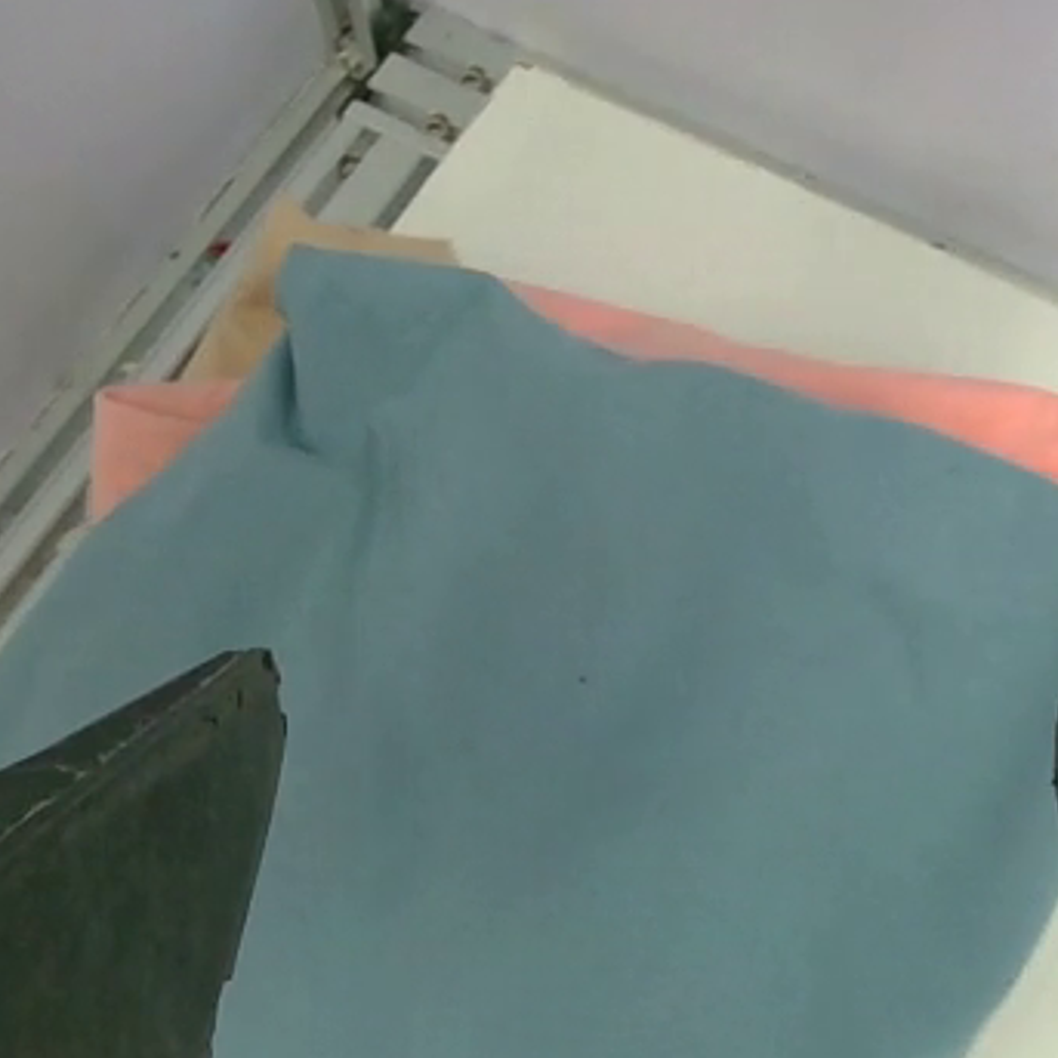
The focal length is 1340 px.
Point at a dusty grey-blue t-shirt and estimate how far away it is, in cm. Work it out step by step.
Position in the image: (621, 769)
Opposite edges: (156, 478), (986, 1018)
Span in the image = √((986 - 156)² + (1018 - 478)²) = 990 px
Actual span ≈ 24.6 cm
Distance from the camera = focal length × actual span / span in the image = 1340 × 24.6 / 990 = 33.3 cm
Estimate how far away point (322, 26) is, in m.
0.58
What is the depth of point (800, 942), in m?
0.33
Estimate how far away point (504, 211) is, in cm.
52.4
